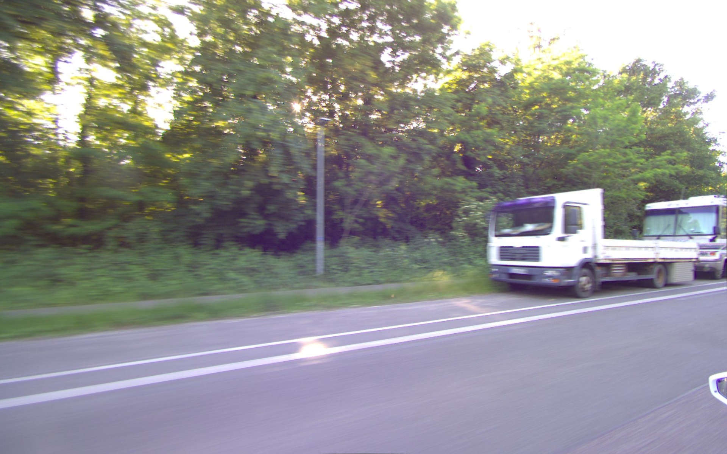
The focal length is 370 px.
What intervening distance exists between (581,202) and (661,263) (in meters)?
4.88

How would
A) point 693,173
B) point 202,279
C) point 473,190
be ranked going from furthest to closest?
point 693,173, point 473,190, point 202,279

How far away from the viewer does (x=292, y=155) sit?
12.2 meters

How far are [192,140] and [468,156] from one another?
616 inches

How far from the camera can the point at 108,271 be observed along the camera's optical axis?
33.1 feet

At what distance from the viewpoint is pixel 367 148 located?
13410 mm

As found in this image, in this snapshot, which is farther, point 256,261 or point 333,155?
point 333,155

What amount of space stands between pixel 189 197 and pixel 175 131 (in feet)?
7.87

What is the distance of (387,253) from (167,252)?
7.91m

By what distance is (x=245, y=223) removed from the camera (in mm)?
13064

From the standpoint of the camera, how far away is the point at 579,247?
9.72 metres

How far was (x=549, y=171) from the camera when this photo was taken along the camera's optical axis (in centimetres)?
2653

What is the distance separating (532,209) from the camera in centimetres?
1138

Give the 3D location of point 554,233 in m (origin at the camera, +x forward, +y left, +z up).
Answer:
(9.29, -4.68, -0.09)

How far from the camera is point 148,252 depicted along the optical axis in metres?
11.4

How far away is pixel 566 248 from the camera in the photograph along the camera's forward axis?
9430mm

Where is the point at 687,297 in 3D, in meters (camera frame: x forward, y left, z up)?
(9.07, -7.81, -1.60)

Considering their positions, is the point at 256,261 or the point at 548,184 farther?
the point at 548,184

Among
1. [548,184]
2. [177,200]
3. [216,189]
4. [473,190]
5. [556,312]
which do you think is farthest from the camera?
[548,184]

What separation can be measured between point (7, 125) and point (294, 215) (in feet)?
31.1

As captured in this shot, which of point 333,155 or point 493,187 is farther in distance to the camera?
point 493,187

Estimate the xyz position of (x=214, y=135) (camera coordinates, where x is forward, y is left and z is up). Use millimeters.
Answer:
(13694, 5564, 3327)

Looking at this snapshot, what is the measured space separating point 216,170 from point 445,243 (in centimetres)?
1043
